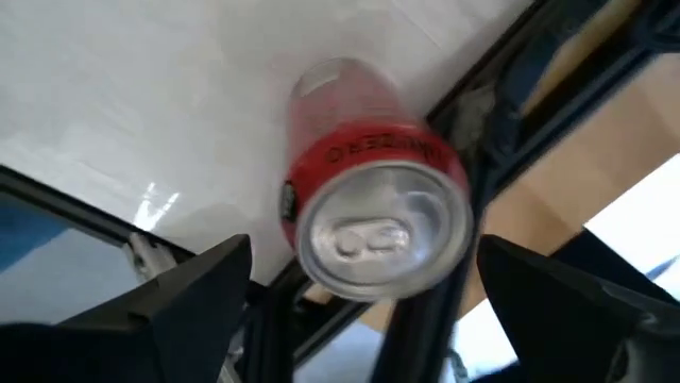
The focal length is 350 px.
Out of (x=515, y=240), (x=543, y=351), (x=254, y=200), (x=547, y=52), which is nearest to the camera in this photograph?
(x=543, y=351)

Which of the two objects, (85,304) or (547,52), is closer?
(547,52)

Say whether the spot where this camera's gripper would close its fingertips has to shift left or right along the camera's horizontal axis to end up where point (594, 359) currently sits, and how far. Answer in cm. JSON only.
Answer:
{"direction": "right", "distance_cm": 4.0}

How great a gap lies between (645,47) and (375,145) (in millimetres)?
187

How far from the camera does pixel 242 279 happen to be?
0.311 ft

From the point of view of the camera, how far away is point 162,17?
176 mm

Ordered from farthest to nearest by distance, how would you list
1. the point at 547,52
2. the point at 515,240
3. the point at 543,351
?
1. the point at 515,240
2. the point at 547,52
3. the point at 543,351

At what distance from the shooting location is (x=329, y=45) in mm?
193

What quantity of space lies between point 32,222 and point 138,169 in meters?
0.081

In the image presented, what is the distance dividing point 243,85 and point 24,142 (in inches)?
5.23

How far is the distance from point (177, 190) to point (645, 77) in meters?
0.315

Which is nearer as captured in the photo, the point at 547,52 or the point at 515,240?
the point at 547,52

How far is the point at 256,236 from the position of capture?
0.840ft

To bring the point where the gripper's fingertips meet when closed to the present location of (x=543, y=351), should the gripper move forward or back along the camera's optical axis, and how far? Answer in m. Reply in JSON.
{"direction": "back", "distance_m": 0.028}

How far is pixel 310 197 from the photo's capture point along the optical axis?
0.111 meters

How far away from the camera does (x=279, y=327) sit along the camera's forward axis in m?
0.244

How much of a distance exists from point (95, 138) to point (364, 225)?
182 mm

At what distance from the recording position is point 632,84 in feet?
0.734

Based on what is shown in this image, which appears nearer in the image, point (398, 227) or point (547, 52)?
point (398, 227)

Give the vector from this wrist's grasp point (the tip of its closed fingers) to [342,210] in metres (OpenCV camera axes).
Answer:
(-0.010, -0.013, 0.005)

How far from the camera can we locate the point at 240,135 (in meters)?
0.213

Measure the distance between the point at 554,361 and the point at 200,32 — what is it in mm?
202

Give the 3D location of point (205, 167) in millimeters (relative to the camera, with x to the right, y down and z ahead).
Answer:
(-87, -16, 222)

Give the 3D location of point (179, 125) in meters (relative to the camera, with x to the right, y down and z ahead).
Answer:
(-0.096, -0.040, 0.205)

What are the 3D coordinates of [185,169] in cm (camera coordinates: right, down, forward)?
(-9.9, -1.5, 22.1)

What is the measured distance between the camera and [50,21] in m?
0.172

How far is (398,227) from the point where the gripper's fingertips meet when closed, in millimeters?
17
